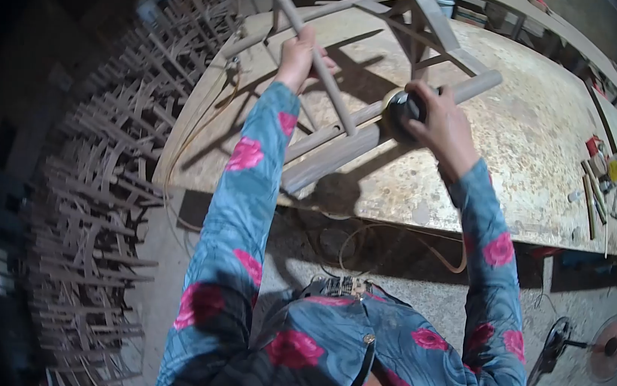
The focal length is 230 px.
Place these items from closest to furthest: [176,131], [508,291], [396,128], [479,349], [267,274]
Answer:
1. [479,349]
2. [508,291]
3. [396,128]
4. [176,131]
5. [267,274]

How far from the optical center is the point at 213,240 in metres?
0.237

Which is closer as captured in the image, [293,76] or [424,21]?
[293,76]

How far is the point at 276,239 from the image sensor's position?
1375 mm

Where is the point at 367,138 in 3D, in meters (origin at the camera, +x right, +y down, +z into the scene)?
(0.094, -0.089, 0.364)

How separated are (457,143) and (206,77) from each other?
44.84 inches

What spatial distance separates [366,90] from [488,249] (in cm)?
65.3

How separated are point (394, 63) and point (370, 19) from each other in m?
0.393

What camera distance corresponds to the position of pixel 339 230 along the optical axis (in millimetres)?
1323

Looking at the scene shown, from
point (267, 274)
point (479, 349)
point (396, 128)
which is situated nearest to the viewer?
point (479, 349)

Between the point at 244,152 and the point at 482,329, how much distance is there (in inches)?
15.04

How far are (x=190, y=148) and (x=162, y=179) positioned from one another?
17.3 cm

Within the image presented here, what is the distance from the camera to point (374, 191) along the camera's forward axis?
622 mm

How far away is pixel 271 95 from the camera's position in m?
0.287

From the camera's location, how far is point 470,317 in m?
0.245

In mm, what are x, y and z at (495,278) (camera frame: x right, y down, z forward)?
(262, 118, 232)

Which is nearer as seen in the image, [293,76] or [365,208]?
[293,76]

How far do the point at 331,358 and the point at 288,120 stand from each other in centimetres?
28.5

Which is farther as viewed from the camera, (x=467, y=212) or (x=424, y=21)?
(x=424, y=21)

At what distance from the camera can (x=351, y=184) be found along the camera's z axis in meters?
0.639

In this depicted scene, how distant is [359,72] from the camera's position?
2.531 feet

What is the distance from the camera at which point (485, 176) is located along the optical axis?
235 mm

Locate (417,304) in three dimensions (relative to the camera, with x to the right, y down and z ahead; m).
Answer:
(0.600, 0.616, 1.073)
